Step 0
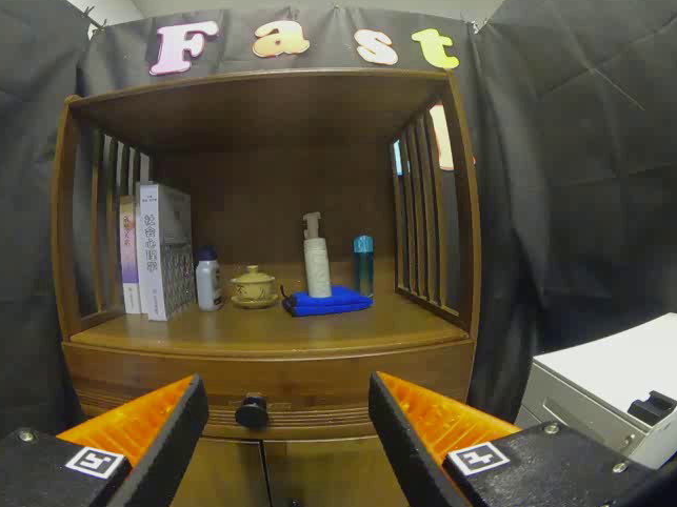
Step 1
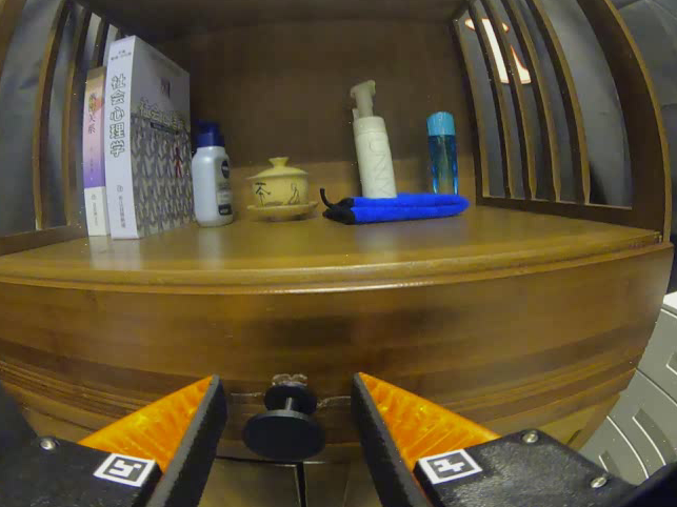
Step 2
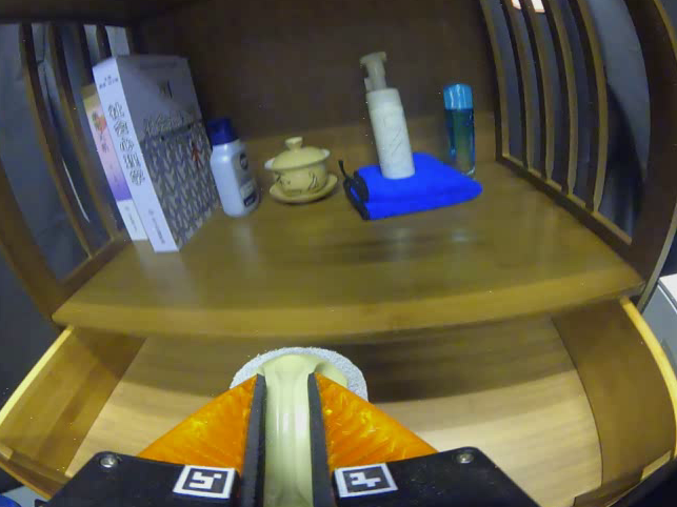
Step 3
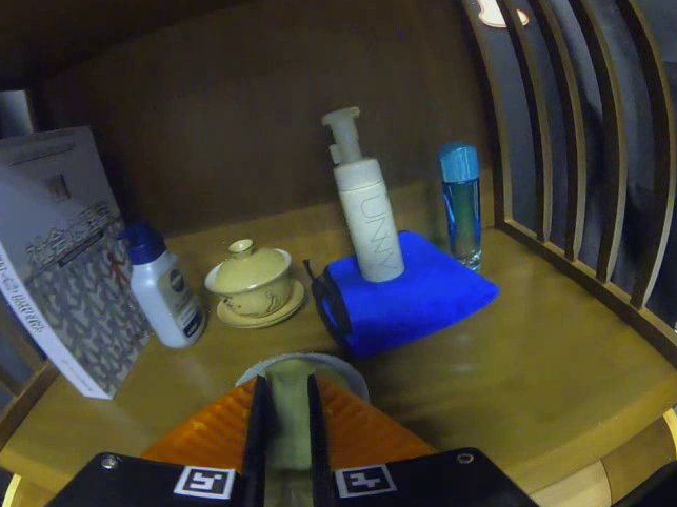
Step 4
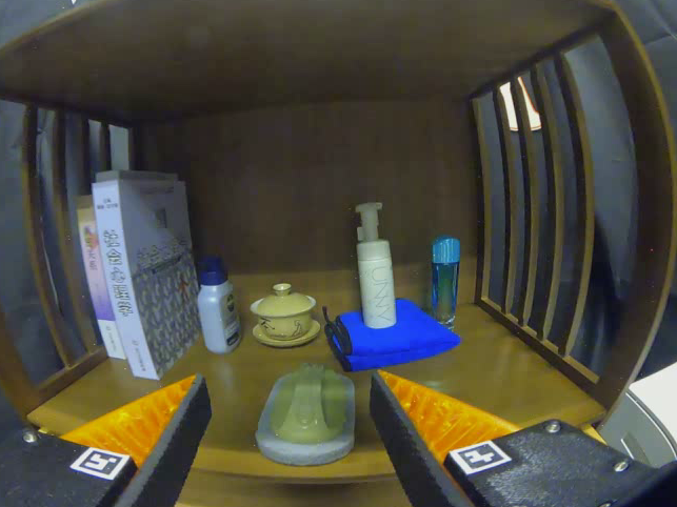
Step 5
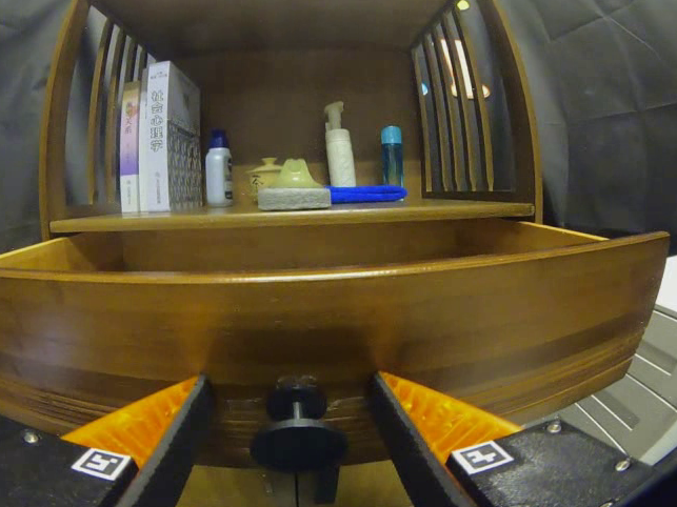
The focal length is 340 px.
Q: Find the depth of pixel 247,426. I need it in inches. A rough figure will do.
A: 6 in
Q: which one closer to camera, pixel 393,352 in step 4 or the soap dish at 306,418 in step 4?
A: The soap dish at 306,418 in step 4
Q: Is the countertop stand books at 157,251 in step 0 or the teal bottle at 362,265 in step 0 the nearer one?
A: The countertop stand books
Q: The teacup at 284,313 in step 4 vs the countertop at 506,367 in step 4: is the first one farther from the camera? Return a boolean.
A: True
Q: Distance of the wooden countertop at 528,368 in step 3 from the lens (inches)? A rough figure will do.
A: 8 in
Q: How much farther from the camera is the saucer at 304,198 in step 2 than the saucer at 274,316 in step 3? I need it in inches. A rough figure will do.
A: 4 in
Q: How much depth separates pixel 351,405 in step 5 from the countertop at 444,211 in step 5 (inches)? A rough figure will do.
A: 6 in
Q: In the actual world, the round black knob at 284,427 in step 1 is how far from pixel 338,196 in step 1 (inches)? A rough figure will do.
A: 16 in
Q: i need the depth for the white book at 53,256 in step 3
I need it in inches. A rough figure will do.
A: 8 in
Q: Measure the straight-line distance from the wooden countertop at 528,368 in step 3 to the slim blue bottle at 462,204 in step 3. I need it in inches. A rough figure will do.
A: 7 in
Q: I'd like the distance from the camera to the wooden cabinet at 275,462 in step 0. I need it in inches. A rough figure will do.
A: 15 in
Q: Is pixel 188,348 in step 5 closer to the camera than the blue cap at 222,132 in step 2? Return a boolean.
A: True
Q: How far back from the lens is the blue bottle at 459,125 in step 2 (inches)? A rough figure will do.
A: 15 in
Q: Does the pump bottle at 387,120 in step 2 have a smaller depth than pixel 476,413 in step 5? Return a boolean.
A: False
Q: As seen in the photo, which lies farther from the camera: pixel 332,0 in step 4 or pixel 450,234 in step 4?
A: Pixel 450,234 in step 4
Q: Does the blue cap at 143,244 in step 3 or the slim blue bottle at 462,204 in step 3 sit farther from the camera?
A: The slim blue bottle
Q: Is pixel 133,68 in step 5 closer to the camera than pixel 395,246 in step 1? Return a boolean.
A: False
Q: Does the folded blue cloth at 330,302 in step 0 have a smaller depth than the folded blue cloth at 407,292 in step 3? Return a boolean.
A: False
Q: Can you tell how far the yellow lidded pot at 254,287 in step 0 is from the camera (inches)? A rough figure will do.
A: 23 in
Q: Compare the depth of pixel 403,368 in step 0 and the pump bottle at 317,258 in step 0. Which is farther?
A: The pump bottle at 317,258 in step 0
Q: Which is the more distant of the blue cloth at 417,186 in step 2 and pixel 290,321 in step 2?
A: The blue cloth at 417,186 in step 2
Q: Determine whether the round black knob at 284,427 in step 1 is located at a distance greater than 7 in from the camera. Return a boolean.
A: False
